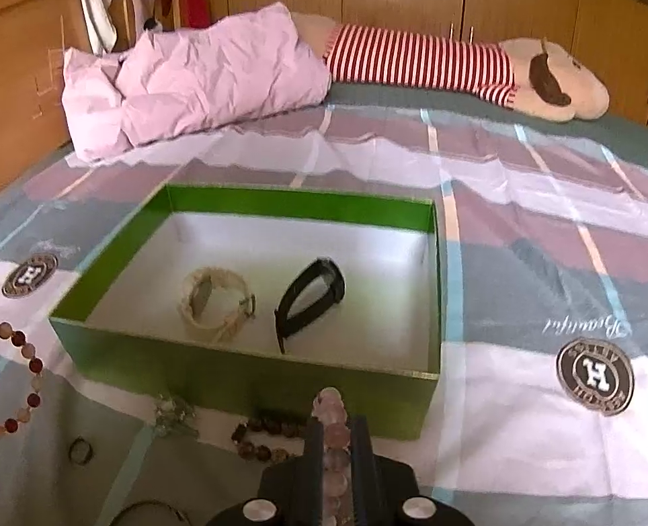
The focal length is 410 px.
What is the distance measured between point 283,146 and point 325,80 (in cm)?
26.1

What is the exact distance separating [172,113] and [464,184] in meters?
0.520

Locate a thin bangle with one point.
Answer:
(148, 515)

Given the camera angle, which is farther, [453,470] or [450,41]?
[450,41]

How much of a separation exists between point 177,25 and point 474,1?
91.4 cm

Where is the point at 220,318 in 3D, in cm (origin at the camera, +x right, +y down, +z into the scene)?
(-8.9, 4.6, 34.5)

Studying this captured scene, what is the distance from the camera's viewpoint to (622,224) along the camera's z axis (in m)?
0.498

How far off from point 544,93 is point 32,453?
1.187 meters

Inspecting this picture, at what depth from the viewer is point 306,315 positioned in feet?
1.107

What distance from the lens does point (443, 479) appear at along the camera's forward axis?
231 millimetres

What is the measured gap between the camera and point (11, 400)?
0.892 feet

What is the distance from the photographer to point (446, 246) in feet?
1.432

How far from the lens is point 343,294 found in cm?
35.9

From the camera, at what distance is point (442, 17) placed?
3.673 ft

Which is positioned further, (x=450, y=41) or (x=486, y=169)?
(x=450, y=41)

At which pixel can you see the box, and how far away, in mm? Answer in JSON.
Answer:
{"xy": [238, 374], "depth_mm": 241}

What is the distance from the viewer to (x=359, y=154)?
0.628 metres

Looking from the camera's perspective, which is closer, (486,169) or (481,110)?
(486,169)

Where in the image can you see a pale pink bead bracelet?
(333, 424)

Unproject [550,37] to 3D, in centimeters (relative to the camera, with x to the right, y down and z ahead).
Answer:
(72.0, -77.6, 106.8)
